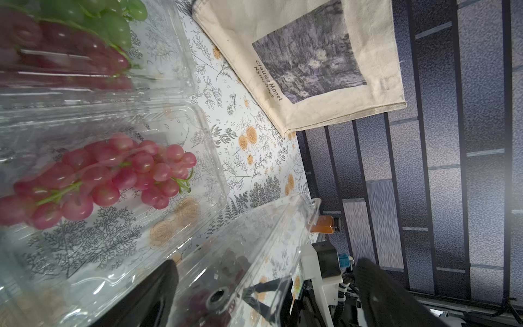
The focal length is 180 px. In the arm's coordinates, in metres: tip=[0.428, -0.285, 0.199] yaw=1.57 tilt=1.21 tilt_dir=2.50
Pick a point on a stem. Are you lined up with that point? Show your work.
Stem: pixel (73, 186)
Spot straight below the gripper: (117, 254)
Gap right in the image ≈ -0.053 m
Gap up in the image ≈ 0.049 m
Image right, in the arm's axes = (cos(yaw), sin(yaw)) = (cos(1.57), sin(1.57)) = (0.001, 1.000)
Image up, in the arm's axes = (-sin(yaw), cos(yaw)) = (-1.000, 0.001)
Move = gap right × image right + gap up × image up = -0.053 × (0.001, 1.000) + 0.049 × (-1.000, 0.001) = (-0.049, -0.053) m
New position = tip + move = (0.428, -0.285) + (-0.049, -0.053) = (0.379, -0.338) m
Distance to move = √((-0.049)² + (-0.053)²) = 0.072 m
Lined up (within 0.02 m)? 0.072 ≥ 0.02, so no
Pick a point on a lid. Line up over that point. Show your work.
Lid: pixel (93, 50)
Spot straight below the gripper: (117, 254)
Gap right in the image ≈ -0.076 m
Gap up in the image ≈ 0.139 m
Image right, in the arm's axes = (cos(yaw), sin(yaw)) = (cos(1.57), sin(1.57)) = (0.001, 1.000)
Image up, in the arm's axes = (-sin(yaw), cos(yaw)) = (-1.000, 0.001)
Move = gap right × image right + gap up × image up = -0.076 × (0.001, 1.000) + 0.139 × (-1.000, 0.001) = (-0.139, -0.076) m
New position = tip + move = (0.428, -0.285) + (-0.139, -0.076) = (0.289, -0.361) m
Distance to move = √((-0.139)² + (-0.076)²) = 0.158 m
Lined up to begin with (within 0.02 m)? 0.158 ≥ 0.02, so no
